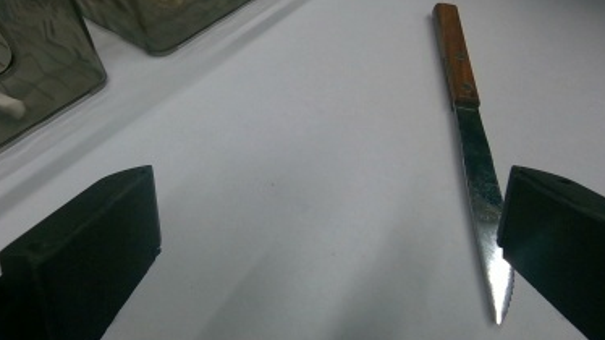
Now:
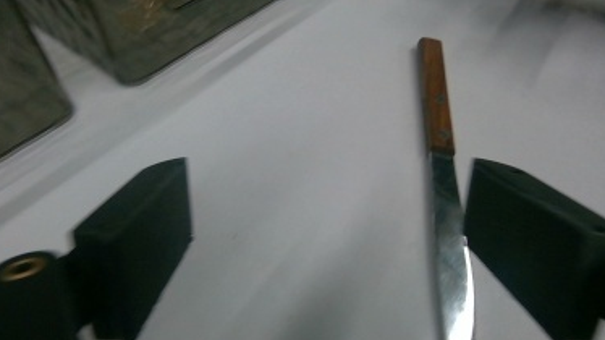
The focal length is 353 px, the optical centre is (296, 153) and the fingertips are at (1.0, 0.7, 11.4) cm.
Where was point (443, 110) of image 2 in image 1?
[465, 66]
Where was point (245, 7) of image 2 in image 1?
out of view
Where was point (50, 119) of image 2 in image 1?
[87, 86]
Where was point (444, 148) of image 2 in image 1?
[468, 100]
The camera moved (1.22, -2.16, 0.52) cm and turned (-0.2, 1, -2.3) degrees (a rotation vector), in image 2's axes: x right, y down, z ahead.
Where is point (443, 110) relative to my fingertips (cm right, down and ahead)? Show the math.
In image 1: (465, 66)
Lens distortion: small
Without the rotation = (465, 66) rotated by (0.2, -1, 2.3) degrees = (461, 72)
Disparity in y = 72 − 110 = -38 px
Pixels from centre = 72 − 153 = -81 px
Depth = (focal length × move down − pixels from centre × move ahead) / disparity = (353 × (-2.16) − (-81) × 0.52) / (-38) = (-762.48 − (-42.12)) / (-38) = -720.36 / (-38) = 19.0 cm
Right of the camera = (x − centre x) × depth / focal length = (443 − 296) × 19.0 / 353 = 7.9 cm
Down from the camera = (y − centre y) × depth / focal length = (110 − 153) × 19.0 / 353 = -2.3 cm
From the fingertips = (right, down, depth) − fingertips = (7.9, -2.3, 19.0) − (1.0, 0.7, 11.4) = (6.9, -3.0, 7.6) cm
If I closed now, would that point be between the fingertips? no
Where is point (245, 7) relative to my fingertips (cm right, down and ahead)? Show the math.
In image 1: out of view, so can't triangulate
Depth by eye ≈ 23.9 cm
Right of the camera = (x − centre x) × depth / focal length = (245 − 296) × 23.9 / 353 = -3.5 cm
Down from the camera = (y − centre y) × depth / focal length = (7 − 153) × 23.9 / 353 = -9.9 cm
From the fingertips = (right, down, depth) − fingertips = (-3.5, -9.9, 23.9) − (1.0, 0.7, 11.4) = (-4.5, -10.6, 12.5) cm
If I closed now, would that point be between the fingertips? no
